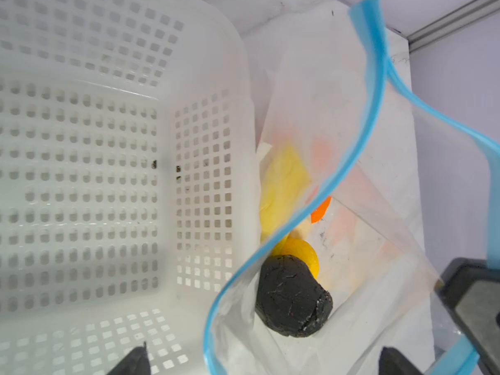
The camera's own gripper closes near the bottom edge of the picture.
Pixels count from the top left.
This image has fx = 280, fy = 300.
what depth is the white basket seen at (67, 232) at
=> approx. 9.3 in
How far sideways must you move the gripper to be aligned with the white basket?
=> 6.6 in left
